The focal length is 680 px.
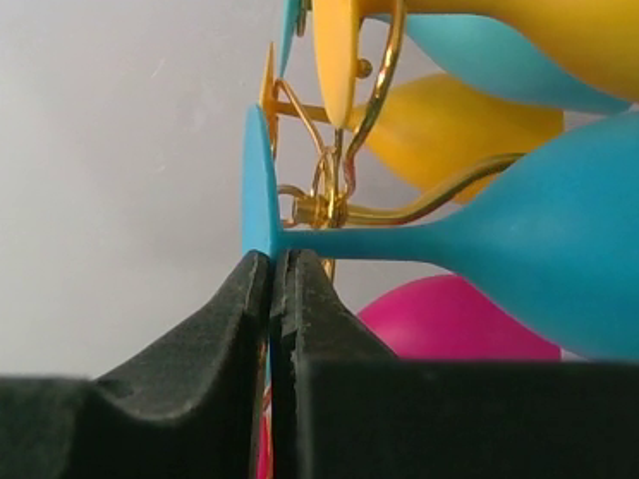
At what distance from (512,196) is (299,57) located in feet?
1.266

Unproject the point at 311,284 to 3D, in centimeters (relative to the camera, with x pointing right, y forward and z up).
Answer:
(-0.1, 11.9, -0.8)

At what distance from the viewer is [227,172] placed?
0.550 metres

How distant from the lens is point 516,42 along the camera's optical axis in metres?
0.291

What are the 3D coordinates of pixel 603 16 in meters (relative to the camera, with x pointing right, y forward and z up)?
(0.076, 0.176, 0.059)

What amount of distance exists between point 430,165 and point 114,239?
305mm

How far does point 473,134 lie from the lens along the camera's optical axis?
0.361 meters

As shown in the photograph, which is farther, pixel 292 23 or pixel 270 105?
pixel 270 105

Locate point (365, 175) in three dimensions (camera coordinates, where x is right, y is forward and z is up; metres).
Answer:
(0.037, 0.560, 0.053)

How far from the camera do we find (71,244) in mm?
566

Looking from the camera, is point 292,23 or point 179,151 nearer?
point 292,23

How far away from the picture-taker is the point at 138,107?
0.522 meters

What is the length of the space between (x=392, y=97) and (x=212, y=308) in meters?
0.293

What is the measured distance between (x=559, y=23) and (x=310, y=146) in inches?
14.41

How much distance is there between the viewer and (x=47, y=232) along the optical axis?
1.838ft

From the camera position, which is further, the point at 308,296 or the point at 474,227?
the point at 474,227

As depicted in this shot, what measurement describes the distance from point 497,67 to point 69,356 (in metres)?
0.470

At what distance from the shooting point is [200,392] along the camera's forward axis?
2.72 inches

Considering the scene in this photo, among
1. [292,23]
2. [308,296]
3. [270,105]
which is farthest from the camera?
[270,105]

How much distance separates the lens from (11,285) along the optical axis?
578 millimetres

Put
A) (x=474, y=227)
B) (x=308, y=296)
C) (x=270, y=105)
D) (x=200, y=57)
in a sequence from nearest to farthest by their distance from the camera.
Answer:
1. (x=308, y=296)
2. (x=474, y=227)
3. (x=270, y=105)
4. (x=200, y=57)

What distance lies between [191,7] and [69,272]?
24.7 cm

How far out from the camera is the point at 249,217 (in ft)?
0.560
